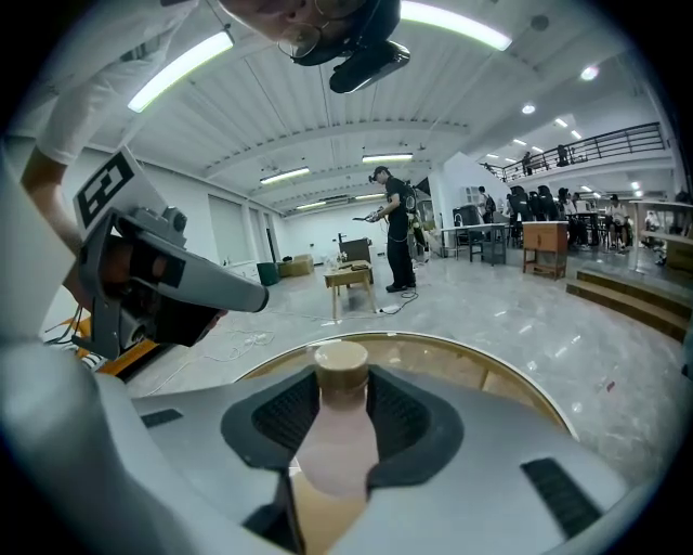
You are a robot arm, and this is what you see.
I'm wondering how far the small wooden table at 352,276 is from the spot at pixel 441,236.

roughly 377 centimeters

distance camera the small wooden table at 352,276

roughly 145 centimeters

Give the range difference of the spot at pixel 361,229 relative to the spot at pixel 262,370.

roughly 457 centimeters

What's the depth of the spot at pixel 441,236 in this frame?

roughly 399 centimeters

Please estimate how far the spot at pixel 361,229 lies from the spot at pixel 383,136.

roughly 267 centimeters

